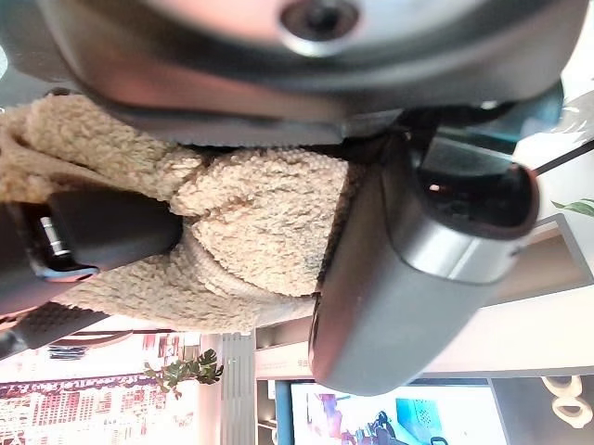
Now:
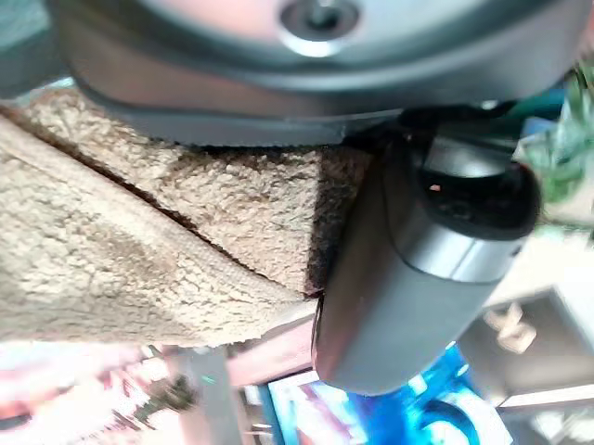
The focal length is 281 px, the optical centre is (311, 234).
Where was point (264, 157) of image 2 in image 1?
moved
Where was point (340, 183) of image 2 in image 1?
moved
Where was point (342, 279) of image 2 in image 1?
on the gripper
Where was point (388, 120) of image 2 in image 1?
on the gripper
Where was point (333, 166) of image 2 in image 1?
moved
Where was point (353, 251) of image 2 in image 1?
on the gripper
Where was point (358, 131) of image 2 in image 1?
on the gripper
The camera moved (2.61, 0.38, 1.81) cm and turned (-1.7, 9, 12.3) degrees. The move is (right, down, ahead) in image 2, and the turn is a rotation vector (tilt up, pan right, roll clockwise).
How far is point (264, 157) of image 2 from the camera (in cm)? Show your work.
Match in image 1: it moved, so can't triangulate
Estimated depth ≈ 7.2 cm
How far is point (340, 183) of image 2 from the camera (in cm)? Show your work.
Match in image 1: it moved, so can't triangulate
Estimated depth ≈ 7.6 cm
